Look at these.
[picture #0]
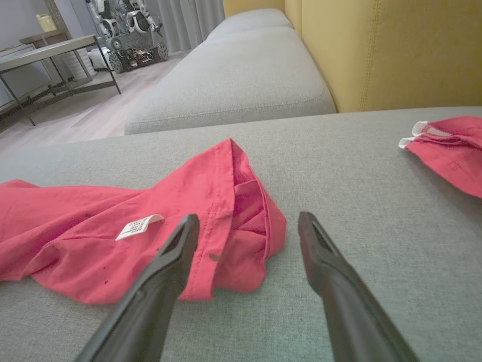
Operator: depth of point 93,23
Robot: Estimated at 344.8 centimeters.
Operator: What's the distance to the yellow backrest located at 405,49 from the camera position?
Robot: 45.5 centimeters, roughly.
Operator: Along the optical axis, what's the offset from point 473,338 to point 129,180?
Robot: It's 19.3 centimeters deeper.
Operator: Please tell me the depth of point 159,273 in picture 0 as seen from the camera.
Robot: Maybe 7.6 centimeters.
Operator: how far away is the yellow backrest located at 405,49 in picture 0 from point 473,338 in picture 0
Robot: Looks like 48.8 centimeters.
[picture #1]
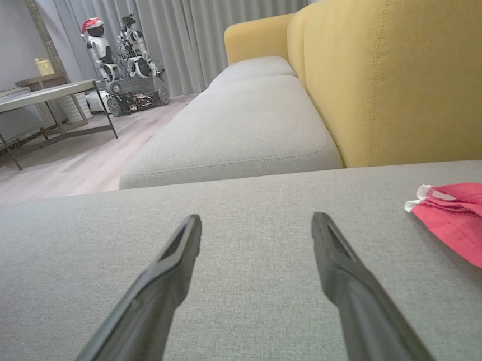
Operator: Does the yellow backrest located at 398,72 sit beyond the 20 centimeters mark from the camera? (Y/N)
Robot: Y
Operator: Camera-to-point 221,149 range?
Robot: I'd say 68.1 centimeters.
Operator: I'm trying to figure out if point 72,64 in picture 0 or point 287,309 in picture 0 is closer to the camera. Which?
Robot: The closer one is point 287,309 in picture 0.
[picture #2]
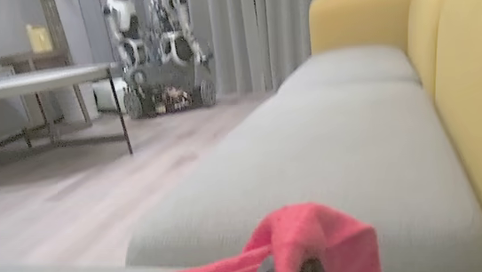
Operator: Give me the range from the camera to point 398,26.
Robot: 272.0 centimeters, roughly.
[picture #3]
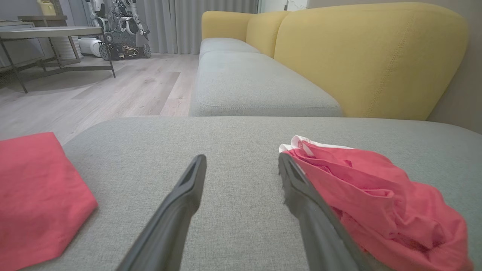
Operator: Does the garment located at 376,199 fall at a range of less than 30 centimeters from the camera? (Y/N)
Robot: Y
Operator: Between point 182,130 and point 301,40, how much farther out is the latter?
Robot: The gap is 70.3 centimeters.
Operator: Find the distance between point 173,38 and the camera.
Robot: It's 326.2 centimeters away.
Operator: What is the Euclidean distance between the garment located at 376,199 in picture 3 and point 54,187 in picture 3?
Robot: Best guess: 31.3 centimeters.
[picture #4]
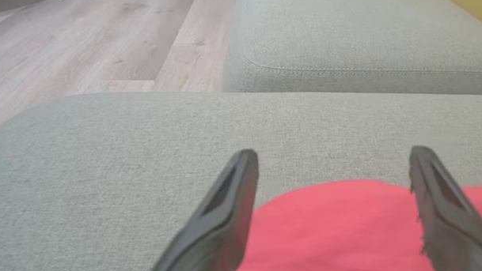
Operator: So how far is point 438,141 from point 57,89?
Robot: About 120.6 centimeters apart.
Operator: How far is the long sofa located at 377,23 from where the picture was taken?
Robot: I'd say 67.6 centimeters.
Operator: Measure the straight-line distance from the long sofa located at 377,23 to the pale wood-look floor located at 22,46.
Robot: About 138.0 centimeters, straight-line.
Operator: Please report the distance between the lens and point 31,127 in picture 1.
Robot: I'd estimate 257.6 centimeters.
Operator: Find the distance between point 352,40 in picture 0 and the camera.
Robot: 51.9 centimeters or so.
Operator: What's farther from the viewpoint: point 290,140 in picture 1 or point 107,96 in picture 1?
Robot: Point 107,96 in picture 1 is further.
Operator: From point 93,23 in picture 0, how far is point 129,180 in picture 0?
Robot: I'd say 419.6 centimeters.
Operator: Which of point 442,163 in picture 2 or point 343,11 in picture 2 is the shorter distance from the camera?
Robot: Closer: point 442,163 in picture 2
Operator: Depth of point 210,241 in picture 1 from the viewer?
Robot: Somewhere near 31.4 centimeters.
